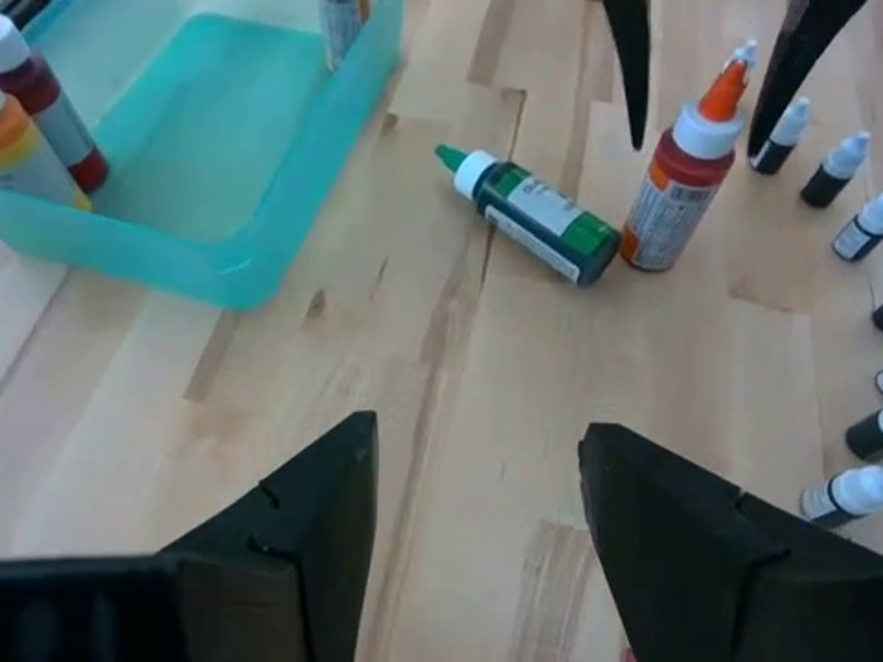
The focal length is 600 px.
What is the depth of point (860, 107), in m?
0.399
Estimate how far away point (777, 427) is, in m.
0.285
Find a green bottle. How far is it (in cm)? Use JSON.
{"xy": [534, 194], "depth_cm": 31.4}
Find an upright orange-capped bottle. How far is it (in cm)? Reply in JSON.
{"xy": [683, 164], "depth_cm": 26.6}
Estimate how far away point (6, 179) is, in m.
0.290
